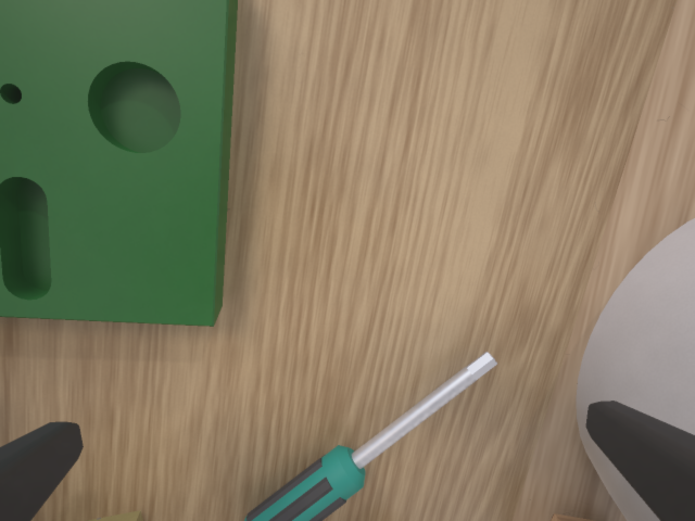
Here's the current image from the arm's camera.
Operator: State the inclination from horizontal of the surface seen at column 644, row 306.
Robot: 77 degrees.
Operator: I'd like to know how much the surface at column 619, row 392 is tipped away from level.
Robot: 79 degrees.
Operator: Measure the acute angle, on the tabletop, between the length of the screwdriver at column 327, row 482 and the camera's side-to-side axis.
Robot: 37 degrees.
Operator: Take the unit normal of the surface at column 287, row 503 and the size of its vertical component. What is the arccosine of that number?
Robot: 68 degrees.
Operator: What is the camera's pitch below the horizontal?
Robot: 73 degrees.
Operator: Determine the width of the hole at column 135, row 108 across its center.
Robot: 2.2 cm.
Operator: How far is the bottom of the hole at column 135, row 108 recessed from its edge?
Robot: 0.7 cm.
